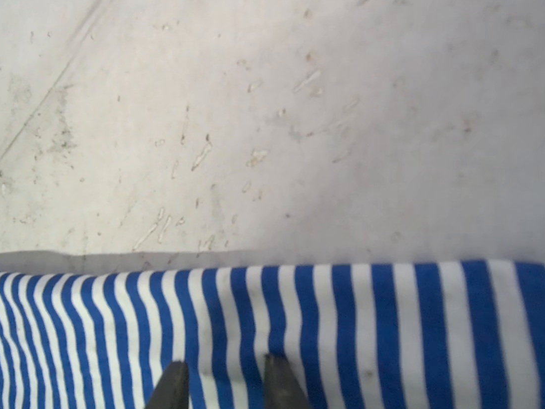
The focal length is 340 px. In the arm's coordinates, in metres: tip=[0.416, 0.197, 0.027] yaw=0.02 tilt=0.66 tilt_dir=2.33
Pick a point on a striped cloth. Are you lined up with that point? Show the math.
Striped cloth: pixel (484, 376)
Going straight down, the gripper lands at: (230, 367)
Offset right in the picture ≈ 0.061 m
Offset up in the picture ≈ 0.011 m (as if seen from straight overhead; perspective puts the point's pixel below the landing spot)
Picture right, in the arm's axes = (cos(yaw), sin(yaw)) = (cos(0.02), sin(0.02)) = (1.000, 0.020)
Picture up, in the arm's axes = (-sin(yaw), cos(yaw)) = (-0.020, 1.000)
Move = offset right · picture right + offset up · picture up = 0.061 · (1.000, 0.020) + 0.011 · (-0.020, 1.000) = (0.061, 0.012) m
New position = tip + move = (0.416, 0.197) + (0.061, 0.012) = (0.477, 0.209) m
Length of the move = √(0.061² + 0.012²) = 0.062 m
Lined up (within 0.02 m)? 0.062 ≥ 0.02, so no
